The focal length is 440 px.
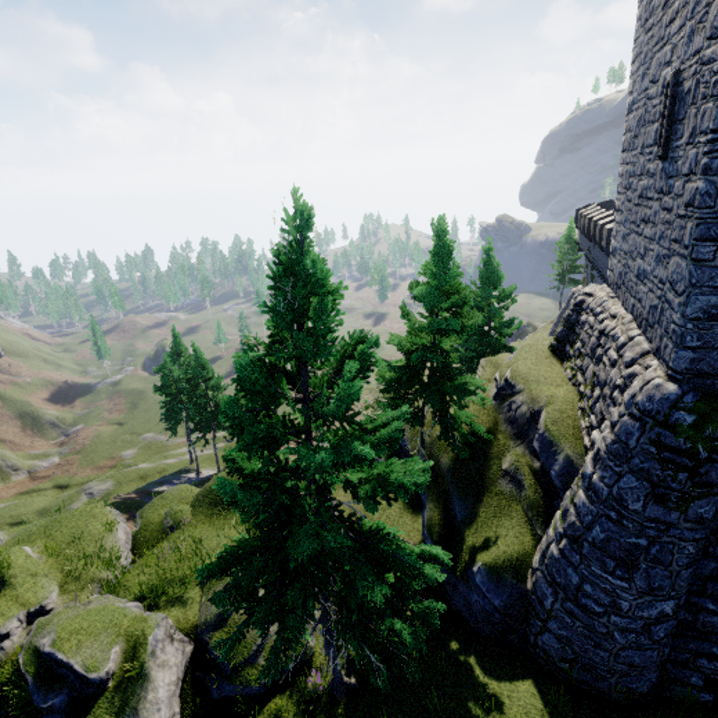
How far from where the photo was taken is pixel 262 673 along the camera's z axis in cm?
843

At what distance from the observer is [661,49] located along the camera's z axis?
479 inches

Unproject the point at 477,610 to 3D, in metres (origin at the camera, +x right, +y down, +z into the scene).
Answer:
(3.52, 7.50, 13.75)

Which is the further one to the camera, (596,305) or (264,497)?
(596,305)

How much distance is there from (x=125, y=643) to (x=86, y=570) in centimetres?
556

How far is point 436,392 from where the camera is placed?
16.0 m

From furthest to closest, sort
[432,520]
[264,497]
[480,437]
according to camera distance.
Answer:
1. [480,437]
2. [432,520]
3. [264,497]

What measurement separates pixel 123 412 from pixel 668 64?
81.3m

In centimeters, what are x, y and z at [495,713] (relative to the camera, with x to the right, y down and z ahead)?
(332, 864, 1138)

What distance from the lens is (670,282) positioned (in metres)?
10.8

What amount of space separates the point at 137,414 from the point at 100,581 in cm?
6412

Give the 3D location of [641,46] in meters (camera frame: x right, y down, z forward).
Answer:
(9.15, -10.20, 14.47)

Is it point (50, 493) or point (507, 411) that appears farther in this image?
point (50, 493)

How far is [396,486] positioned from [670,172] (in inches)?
398

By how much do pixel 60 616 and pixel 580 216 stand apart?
44335mm

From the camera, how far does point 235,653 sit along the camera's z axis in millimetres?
12674

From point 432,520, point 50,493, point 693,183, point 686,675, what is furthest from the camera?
point 50,493

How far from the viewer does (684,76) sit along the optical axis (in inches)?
407

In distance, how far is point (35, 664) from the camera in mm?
11386

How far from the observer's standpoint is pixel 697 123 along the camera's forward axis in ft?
30.9

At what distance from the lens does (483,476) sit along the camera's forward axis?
54.4ft

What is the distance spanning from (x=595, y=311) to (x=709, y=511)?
836 cm

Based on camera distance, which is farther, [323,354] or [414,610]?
[414,610]
